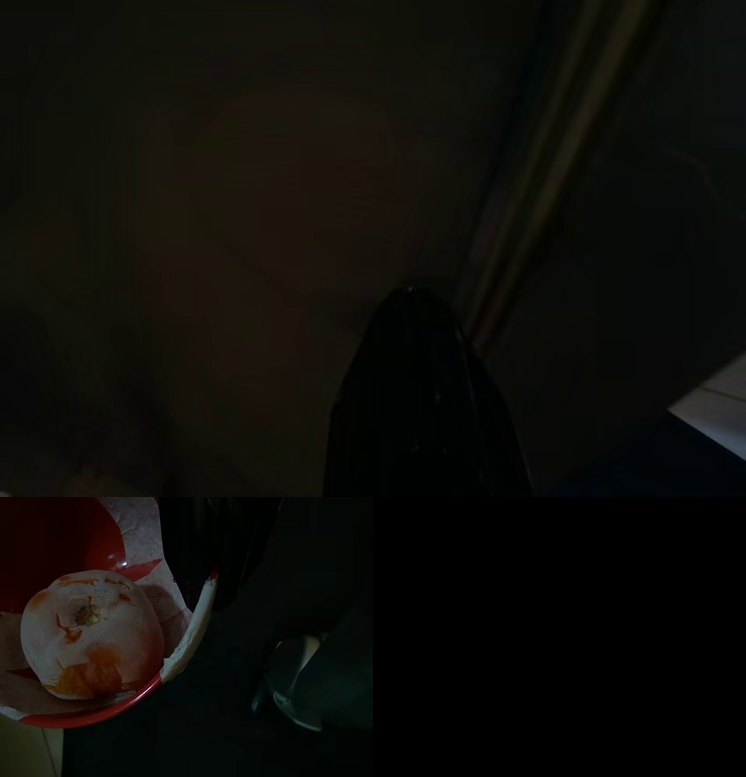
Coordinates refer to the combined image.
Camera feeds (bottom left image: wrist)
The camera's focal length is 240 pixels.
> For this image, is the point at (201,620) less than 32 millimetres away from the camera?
No.
